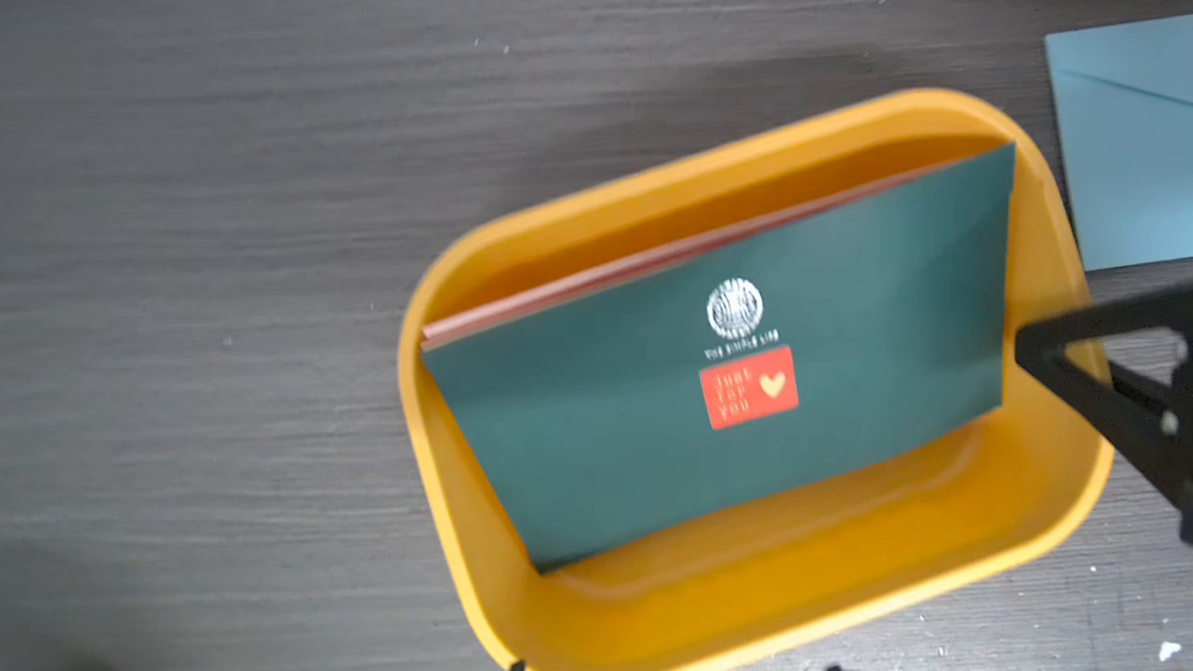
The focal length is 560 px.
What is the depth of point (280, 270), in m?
0.270
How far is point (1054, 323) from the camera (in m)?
0.187
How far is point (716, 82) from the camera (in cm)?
26.9
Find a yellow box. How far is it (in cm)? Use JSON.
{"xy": [784, 569], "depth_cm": 23.1}
